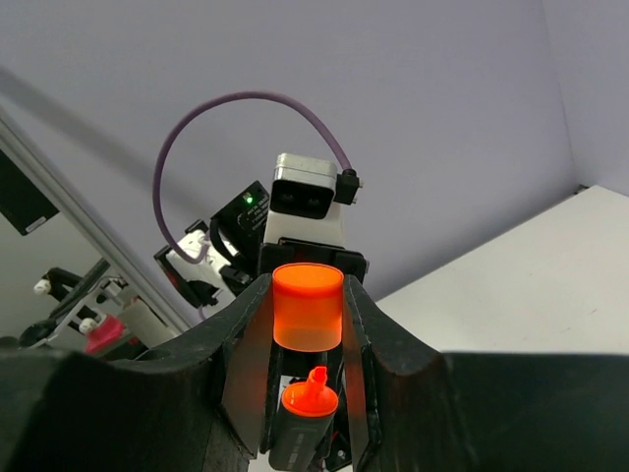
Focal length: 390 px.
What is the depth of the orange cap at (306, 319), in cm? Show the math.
Physical span ≈ 3.2 cm
Edges: (305, 351), (308, 264)
Span in pixels = √((308 - 305)² + (351 - 264)²) = 87 px
Distance from the camera = focal length · physical span / span in pixels = 390 · 3.2 / 87 = 14.3 cm
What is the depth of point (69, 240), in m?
2.074
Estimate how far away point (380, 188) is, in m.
0.875
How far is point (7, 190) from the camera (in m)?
0.832
